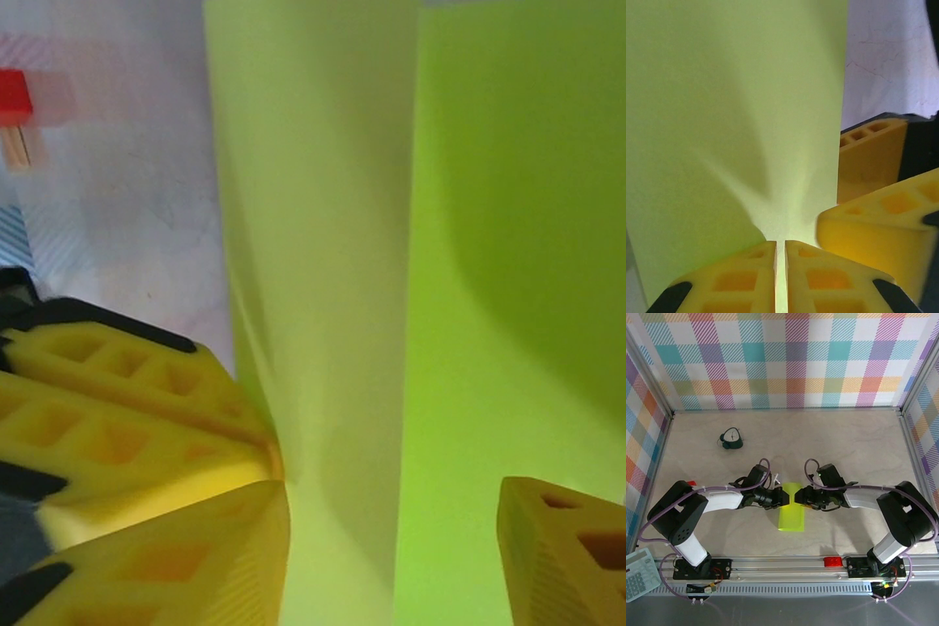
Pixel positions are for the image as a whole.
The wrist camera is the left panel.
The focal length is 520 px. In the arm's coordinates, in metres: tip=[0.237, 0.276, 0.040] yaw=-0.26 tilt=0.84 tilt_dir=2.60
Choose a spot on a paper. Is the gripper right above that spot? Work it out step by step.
Paper: at (547, 236)
Spot straight below the gripper: (489, 450)
Offset right in the picture ≈ 0.012 m
Offset up in the picture ≈ 0.048 m
Picture right, in the arm's axes = (cos(yaw), sin(yaw)) = (cos(-0.26), sin(-0.26)) = (0.966, -0.257)
Picture up, in the arm's axes = (-sin(yaw), cos(yaw)) = (0.257, 0.966)
Move = offset right × picture right + offset up × picture up = 0.012 × (0.966, -0.257) + 0.048 × (0.257, 0.966) = (0.024, 0.043) m
Target = tip + move = (0.237, 0.276) + (0.024, 0.043) = (0.261, 0.319) m
Distance to move = √(0.024² + 0.043²) = 0.049 m
Lined up (within 0.02 m)? 0.049 ≥ 0.02, so no
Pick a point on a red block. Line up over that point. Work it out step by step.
Red block: at (0, 95)
Spot straight below the gripper: (489, 450)
Offset right in the picture ≈ -0.408 m
Offset up in the picture ≈ 0.121 m
Picture right, in the arm's axes = (cos(yaw), sin(yaw)) = (cos(-0.26), sin(-0.26)) = (0.966, -0.257)
Picture up, in the arm's axes = (-sin(yaw), cos(yaw)) = (0.257, 0.966)
Move = offset right × picture right + offset up × picture up = -0.408 × (0.966, -0.257) + 0.121 × (0.257, 0.966) = (-0.363, 0.222) m
Target = tip + move = (0.237, 0.276) + (-0.363, 0.222) = (-0.126, 0.498) m
Distance to move = √((-0.363)² + 0.222²) = 0.426 m
Lined up already (within 0.02 m)? 0.426 ≥ 0.02, so no
